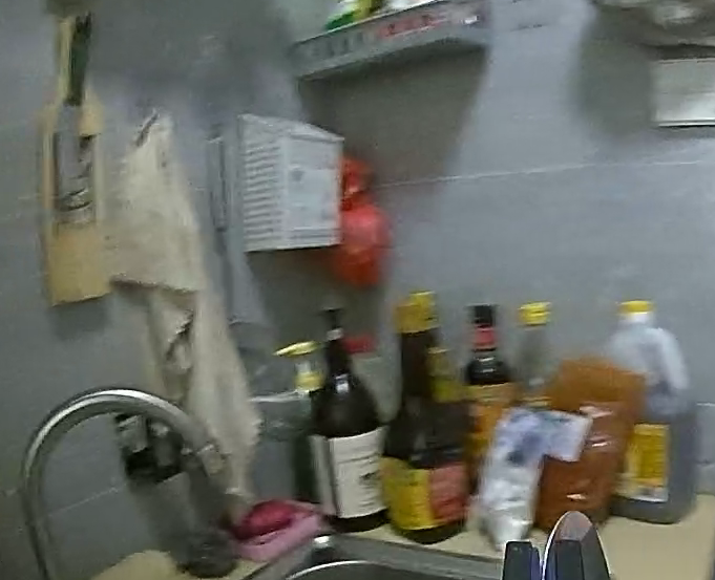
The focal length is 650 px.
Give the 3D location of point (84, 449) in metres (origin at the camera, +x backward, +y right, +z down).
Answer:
(-0.605, -0.287, 0.146)

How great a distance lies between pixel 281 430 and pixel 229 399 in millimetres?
130

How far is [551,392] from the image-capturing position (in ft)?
2.448

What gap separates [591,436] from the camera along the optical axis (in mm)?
651

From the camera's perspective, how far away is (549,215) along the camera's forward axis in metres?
0.791

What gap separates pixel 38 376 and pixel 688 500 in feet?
2.374

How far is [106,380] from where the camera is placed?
62.8 centimetres

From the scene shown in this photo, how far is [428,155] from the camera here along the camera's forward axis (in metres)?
0.887

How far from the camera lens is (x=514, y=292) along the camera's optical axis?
0.825 meters

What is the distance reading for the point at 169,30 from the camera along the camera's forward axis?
2.278 feet

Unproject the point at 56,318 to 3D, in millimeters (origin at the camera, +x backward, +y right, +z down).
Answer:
(-585, -299, 16)

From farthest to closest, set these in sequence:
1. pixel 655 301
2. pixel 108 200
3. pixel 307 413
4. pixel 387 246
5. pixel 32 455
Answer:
pixel 387 246 > pixel 307 413 > pixel 655 301 > pixel 108 200 > pixel 32 455

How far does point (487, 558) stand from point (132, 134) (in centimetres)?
59.3

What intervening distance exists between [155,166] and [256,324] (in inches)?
9.89

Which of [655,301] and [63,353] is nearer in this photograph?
[63,353]

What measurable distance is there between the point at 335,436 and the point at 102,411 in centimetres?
36.6

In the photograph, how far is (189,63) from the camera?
0.724m

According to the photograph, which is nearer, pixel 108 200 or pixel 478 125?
pixel 108 200

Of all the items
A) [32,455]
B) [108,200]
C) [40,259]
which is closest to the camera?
[32,455]

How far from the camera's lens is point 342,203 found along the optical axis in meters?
0.863

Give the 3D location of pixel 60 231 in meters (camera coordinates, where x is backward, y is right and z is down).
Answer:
(-0.585, -0.294, -0.066)

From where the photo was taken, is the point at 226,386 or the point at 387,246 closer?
the point at 226,386

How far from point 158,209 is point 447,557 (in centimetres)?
48.0
